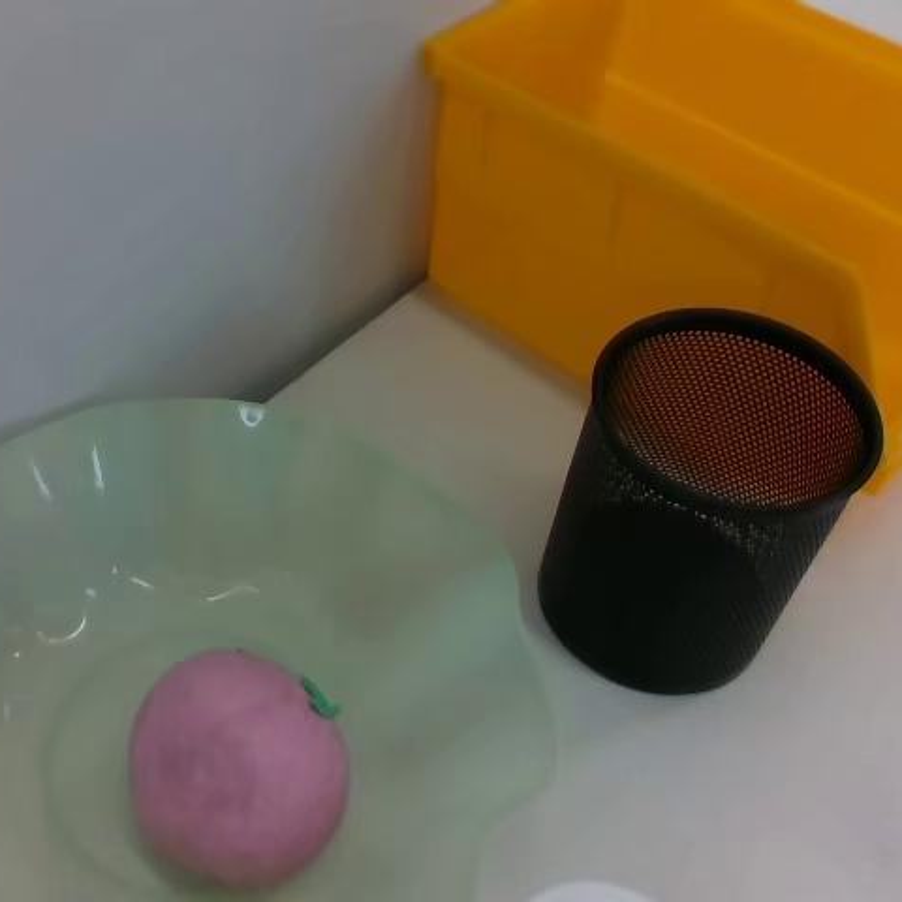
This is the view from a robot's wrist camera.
Looking at the picture, what's the actual width of the pen holder at (699, 510)? Answer in a sentence. The real-world width of the pen holder at (699, 510) is close to 3.1 inches.
Give me the depth of the peach at (237, 767). Answer in a sentence. From where the picture was taken, the peach at (237, 767) is about 12.1 inches away.
Give me the depth of the trash can at (643, 170). Answer in a sentence. Along the camera's viewing axis, the trash can at (643, 170) is 15.4 inches out.
I want to know how far the pen holder at (699, 510) is from the camera. Answer in a sentence. The z-distance from the camera to the pen holder at (699, 510) is 12.5 inches.
What's the biggest dimension of the pen holder at (699, 510)? Answer in a sentence. The object referred to as the pen holder at (699, 510) is roughly 5.0 inches long.
